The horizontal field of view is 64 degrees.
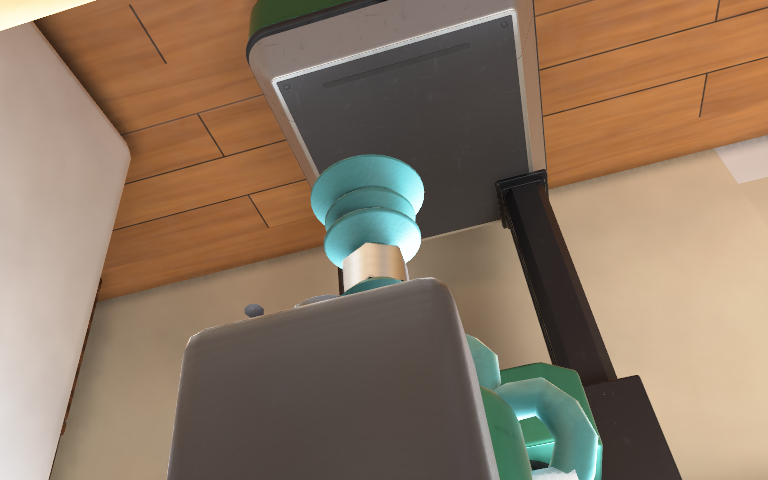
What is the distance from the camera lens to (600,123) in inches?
57.36

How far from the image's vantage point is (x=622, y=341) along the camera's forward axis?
130.0cm

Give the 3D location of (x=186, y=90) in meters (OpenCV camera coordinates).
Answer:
(-0.411, -0.311, 1.279)

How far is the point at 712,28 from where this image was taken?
1.29 meters

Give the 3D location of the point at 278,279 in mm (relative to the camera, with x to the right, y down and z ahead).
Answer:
(-284, 106, 1656)

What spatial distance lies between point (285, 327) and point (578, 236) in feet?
4.94

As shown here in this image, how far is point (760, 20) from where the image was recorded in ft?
4.22

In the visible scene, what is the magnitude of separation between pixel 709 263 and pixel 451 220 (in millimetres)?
590

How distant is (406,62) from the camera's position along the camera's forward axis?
98.9 cm

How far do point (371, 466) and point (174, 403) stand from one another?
1571 mm

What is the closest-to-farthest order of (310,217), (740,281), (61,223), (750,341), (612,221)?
(61,223) → (750,341) → (740,281) → (612,221) → (310,217)

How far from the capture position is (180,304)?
5.549ft

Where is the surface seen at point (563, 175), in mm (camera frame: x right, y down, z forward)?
(460, -165, 1577)

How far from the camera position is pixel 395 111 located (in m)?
1.06

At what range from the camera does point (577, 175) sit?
1581 millimetres

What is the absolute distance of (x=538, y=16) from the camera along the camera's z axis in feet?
4.04

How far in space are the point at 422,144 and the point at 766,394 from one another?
2.633ft

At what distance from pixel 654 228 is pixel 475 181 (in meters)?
0.53

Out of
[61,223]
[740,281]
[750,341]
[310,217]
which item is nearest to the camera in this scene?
[61,223]

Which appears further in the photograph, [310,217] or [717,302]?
[310,217]

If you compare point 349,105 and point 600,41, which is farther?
point 600,41

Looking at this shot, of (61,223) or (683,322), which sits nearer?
(61,223)

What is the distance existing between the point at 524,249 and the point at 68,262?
79.2 cm
